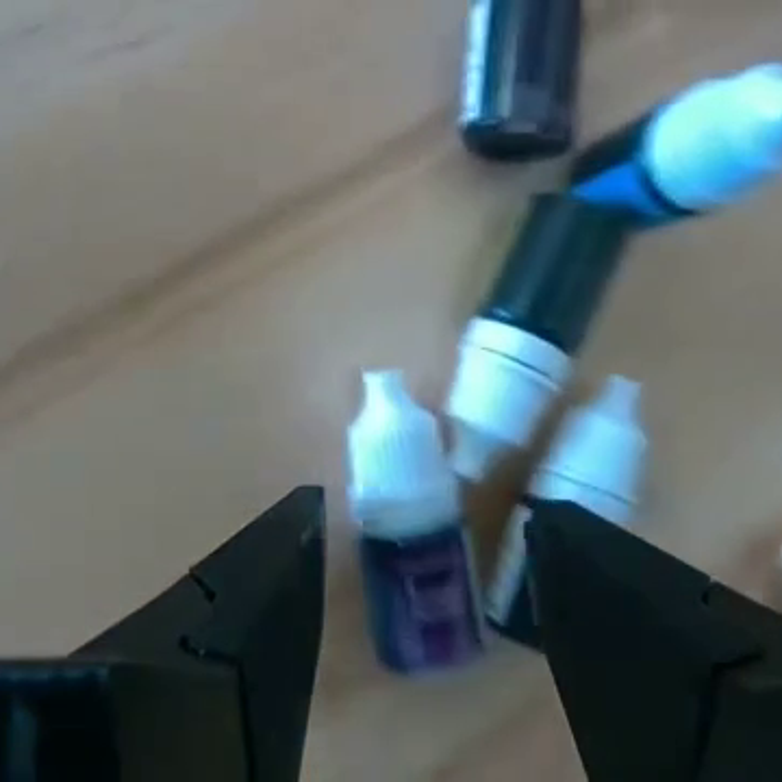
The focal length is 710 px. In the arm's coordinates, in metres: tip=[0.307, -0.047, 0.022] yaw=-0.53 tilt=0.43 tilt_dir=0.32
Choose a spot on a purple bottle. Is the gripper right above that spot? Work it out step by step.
Purple bottle: at (409, 550)
Where the gripper would land: (433, 519)
Gap right in the picture ≈ -0.006 m
Gap up in the picture ≈ -0.004 m
Picture right, in the arm's axes = (cos(yaw), sin(yaw)) = (cos(-0.53), sin(-0.53)) = (0.863, -0.506)
Picture up, in the arm's axes = (-sin(yaw), cos(yaw)) = (0.506, 0.863)
Move = gap right * picture right + gap up * picture up = -0.006 * (0.863, -0.506) + (-0.004) * (0.506, 0.863) = (-0.007, 0.000) m
Target = tip + move = (0.307, -0.047) + (-0.007, 0.000) = (0.300, -0.047) m
Distance to move = sqrt((-0.007)^2 + 0.000^2) = 0.007 m
Lined up (within 0.02 m)? 0.007 < 0.02, so yes
